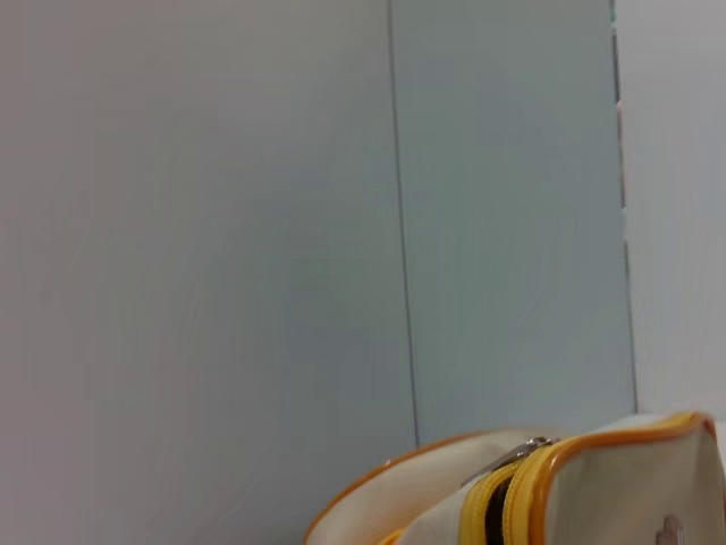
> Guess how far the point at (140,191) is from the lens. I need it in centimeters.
43.0
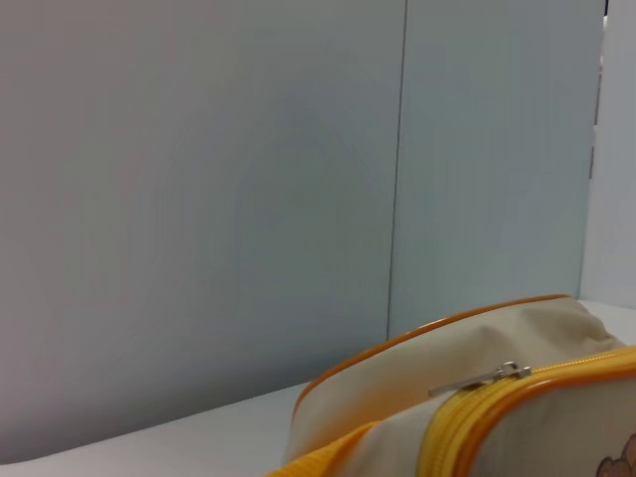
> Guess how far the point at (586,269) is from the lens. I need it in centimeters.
86.8
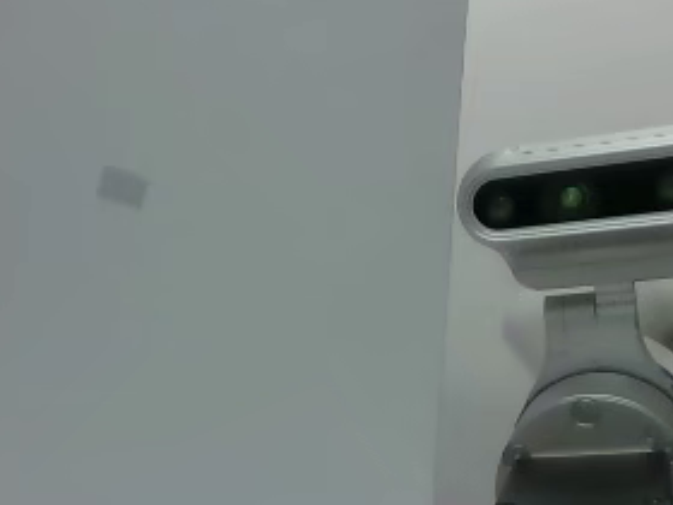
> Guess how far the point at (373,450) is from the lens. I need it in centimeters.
91.0
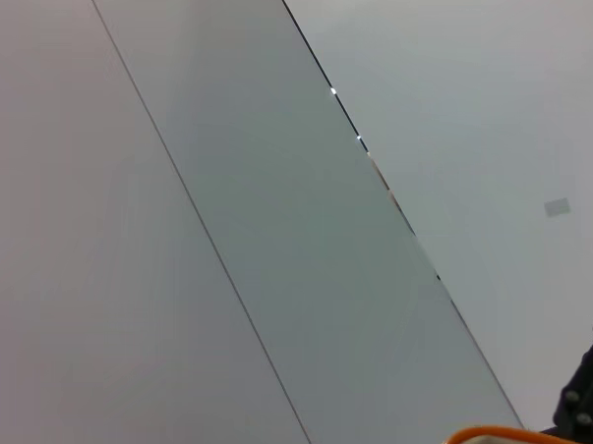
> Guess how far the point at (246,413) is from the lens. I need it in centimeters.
54.0
